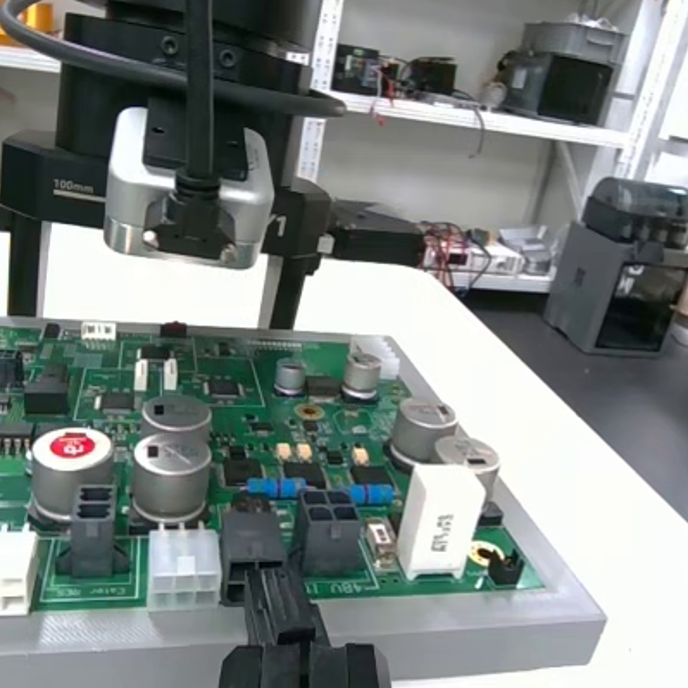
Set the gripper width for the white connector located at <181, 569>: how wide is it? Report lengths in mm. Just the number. 14
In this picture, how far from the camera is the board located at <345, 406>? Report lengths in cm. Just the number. 23.1
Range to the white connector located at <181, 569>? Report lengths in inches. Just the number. 5.4
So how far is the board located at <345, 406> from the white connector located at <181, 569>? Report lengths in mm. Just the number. 105
